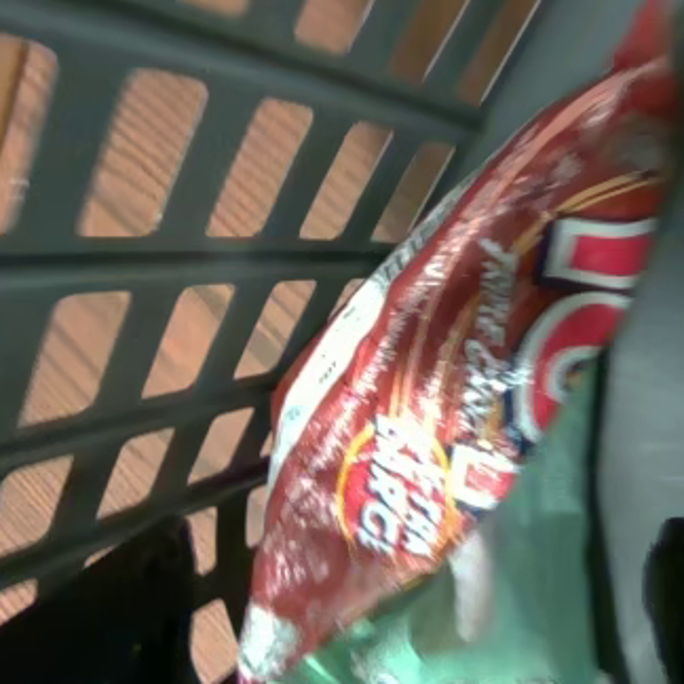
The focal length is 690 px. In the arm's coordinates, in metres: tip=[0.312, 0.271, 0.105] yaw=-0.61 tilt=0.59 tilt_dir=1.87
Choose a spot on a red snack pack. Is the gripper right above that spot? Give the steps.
Red snack pack: at (423, 389)
Going straight down, the gripper lands at: (510, 471)
Gap right in the picture ~ -0.018 m
Gap up in the picture ~ 0.013 m
Picture right, in the arm's axes = (cos(yaw), sin(yaw)) = (cos(-0.61), sin(-0.61)) = (0.820, -0.573)
Picture up, in the arm's axes = (-sin(yaw), cos(yaw)) = (0.573, 0.820)
Move = gap right * picture right + gap up * picture up = -0.018 * (0.820, -0.573) + 0.013 * (0.573, 0.820) = (-0.007, 0.021) m
New position = tip + move = (0.312, 0.271) + (-0.007, 0.021) = (0.305, 0.292) m
Length of the move = sqrt((-0.007)**2 + 0.021**2) = 0.022 m
Lined up (within 0.02 m)? 0.022 >= 0.02, so no
